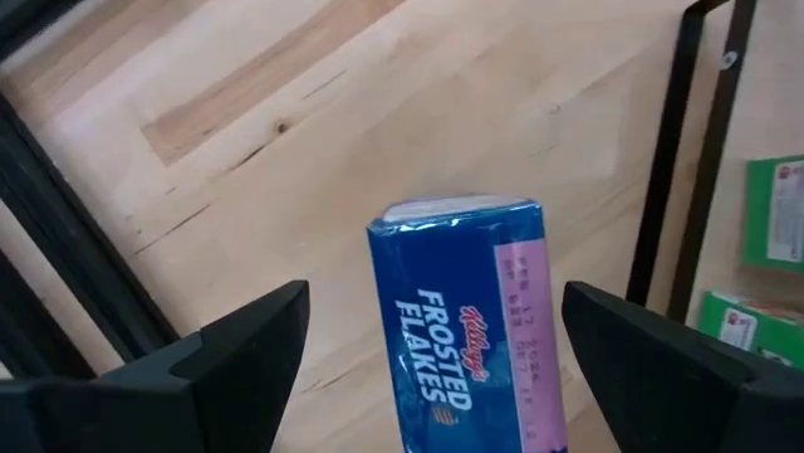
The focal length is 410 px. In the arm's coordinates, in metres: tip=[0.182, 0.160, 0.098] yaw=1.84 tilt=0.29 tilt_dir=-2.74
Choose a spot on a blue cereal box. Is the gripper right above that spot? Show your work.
Blue cereal box: pixel (459, 247)
Going straight down, the gripper lands at: (442, 300)
Offset right in the image ≈ 0.003 m
Offset up in the image ≈ 0.016 m
Image right, in the arm's axes = (cos(yaw), sin(yaw)) = (cos(1.84), sin(1.84)) = (-0.266, 0.964)
Image up, in the arm's axes = (-sin(yaw), cos(yaw)) = (-0.964, -0.266)
Move = offset right * image right + offset up * image up = 0.003 * (-0.266, 0.964) + 0.016 * (-0.964, -0.266) = (-0.016, -0.001) m
Goal = tip + move = (0.182, 0.160) + (-0.016, -0.001) = (0.166, 0.159) m
Length of the move = sqrt((-0.016)^2 + (-0.001)^2) = 0.016 m
Lined up (within 0.02 m)? 0.016 < 0.02, so yes
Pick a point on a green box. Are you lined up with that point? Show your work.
Green box: pixel (774, 188)
Going straight down, the gripper lands at: (442, 300)
Offset right in the image ≈ 0.130 m
Offset up in the image ≈ 0.033 m
Image right, in the arm's axes = (cos(yaw), sin(yaw)) = (cos(1.84), sin(1.84)) = (-0.266, 0.964)
Image up, in the arm's axes = (-sin(yaw), cos(yaw)) = (-0.964, -0.266)
Move = offset right * image right + offset up * image up = 0.130 * (-0.266, 0.964) + 0.033 * (-0.964, -0.266) = (-0.066, 0.117) m
Goal = tip + move = (0.182, 0.160) + (-0.066, 0.117) = (0.116, 0.277) m
Length of the move = sqrt((-0.066)^2 + 0.117^2) = 0.134 m
Lined up (within 0.02 m)? 0.134 >= 0.02, so no
